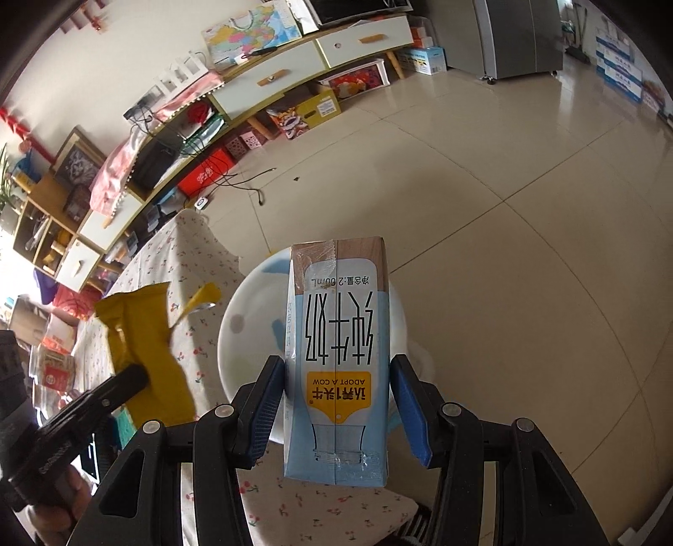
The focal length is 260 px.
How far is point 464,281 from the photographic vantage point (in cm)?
48.7

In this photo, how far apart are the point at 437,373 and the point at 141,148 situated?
1.27m

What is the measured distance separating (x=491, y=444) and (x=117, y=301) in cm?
21.7

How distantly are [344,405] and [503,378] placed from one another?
1.408ft

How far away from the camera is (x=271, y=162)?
918 mm

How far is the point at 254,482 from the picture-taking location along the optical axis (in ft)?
0.57

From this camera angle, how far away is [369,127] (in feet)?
2.67

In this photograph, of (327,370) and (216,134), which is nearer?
(327,370)

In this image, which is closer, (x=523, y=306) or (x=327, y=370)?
(x=327, y=370)

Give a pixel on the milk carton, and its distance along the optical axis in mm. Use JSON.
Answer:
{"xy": [339, 366], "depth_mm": 105}

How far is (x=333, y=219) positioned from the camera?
0.67 m

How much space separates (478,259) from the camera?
0.49m

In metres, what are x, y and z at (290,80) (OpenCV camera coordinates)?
(-0.199, -0.887, 0.781)

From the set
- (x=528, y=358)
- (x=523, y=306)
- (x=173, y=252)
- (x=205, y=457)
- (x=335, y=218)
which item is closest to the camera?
(x=205, y=457)

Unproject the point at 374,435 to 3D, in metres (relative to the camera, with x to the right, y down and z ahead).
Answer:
(0.015, 0.058, 0.096)

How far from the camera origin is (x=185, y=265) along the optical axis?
0.33 meters

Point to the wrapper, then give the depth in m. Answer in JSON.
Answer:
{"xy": [143, 349], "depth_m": 0.137}

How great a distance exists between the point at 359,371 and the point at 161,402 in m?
0.14

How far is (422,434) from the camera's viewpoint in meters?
0.07

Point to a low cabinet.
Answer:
[295,72]
